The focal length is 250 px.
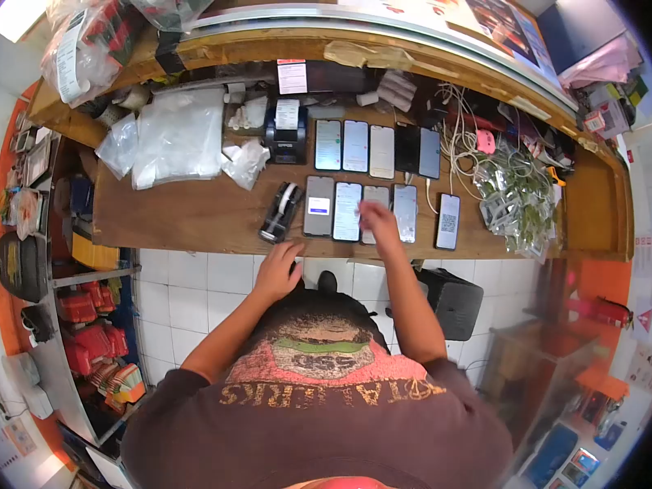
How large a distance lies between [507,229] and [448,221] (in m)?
0.294

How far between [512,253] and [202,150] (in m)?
1.120

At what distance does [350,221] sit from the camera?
2.237 feet

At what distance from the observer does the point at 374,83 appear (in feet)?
2.307

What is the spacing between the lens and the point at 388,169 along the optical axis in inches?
27.28

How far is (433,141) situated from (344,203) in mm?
362

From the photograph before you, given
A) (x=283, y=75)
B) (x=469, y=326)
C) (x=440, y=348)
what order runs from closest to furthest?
(x=440, y=348) → (x=283, y=75) → (x=469, y=326)

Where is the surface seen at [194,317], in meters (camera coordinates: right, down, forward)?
(-0.869, 0.496, 1.460)

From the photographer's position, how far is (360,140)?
68.1 centimetres

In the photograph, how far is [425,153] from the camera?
2.279 ft

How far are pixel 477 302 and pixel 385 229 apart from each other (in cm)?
84.6

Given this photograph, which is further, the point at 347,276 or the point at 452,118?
the point at 347,276

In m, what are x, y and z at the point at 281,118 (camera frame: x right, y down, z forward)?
(-0.111, -0.328, 0.588)

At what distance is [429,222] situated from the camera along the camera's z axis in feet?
2.320

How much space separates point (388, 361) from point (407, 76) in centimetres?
79.5

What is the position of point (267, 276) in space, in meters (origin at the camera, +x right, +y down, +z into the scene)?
(-0.125, 0.069, 0.527)

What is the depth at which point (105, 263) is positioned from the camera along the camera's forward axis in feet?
3.728

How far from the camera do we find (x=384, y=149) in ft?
2.250

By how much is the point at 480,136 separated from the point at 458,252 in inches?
16.57

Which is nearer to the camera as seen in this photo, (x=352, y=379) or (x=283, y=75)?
(x=352, y=379)

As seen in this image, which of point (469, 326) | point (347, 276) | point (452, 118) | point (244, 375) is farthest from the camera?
point (347, 276)

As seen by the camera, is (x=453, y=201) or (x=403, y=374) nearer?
(x=403, y=374)

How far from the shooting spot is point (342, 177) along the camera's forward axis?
0.683 meters
